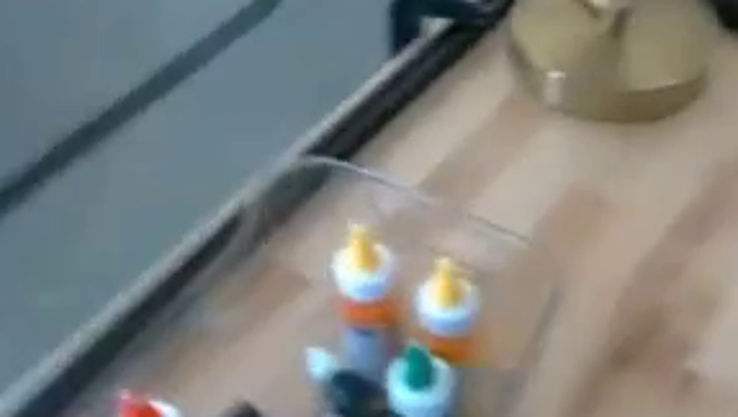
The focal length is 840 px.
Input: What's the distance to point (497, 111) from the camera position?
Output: about 69.0 centimetres
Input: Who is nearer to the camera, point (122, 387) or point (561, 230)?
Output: point (122, 387)
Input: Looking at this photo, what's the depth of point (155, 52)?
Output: about 228.0 centimetres
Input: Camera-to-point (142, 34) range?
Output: about 233.6 centimetres
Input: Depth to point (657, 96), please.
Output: about 66.1 centimetres
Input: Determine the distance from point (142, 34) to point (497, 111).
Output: about 181.8 centimetres
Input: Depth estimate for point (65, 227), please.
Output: about 184.9 centimetres
